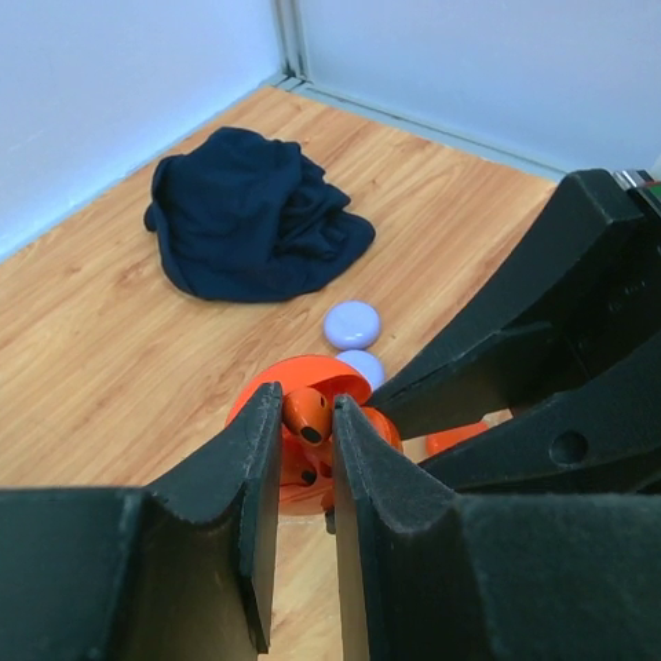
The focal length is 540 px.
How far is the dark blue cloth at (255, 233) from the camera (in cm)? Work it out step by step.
Actual size ≈ 17.4 cm
Opposite edges: (183, 154), (308, 292)
Size in the image = sqrt((308 - 183)^2 + (292 - 154)^2) = 186 px
Distance from the camera = focal length * actual size / size in the image = 540 * 17.4 / 186 = 50.5 cm
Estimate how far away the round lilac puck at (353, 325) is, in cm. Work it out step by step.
Actual size ≈ 4.7 cm
Opposite edges: (324, 325), (379, 325)
Size in the image = 379 - 324 = 55 px
Distance from the camera = focal length * actual size / size in the image = 540 * 4.7 / 55 = 46.1 cm
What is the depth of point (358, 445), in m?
0.101
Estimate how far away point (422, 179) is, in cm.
60.8
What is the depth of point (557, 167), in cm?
66.8
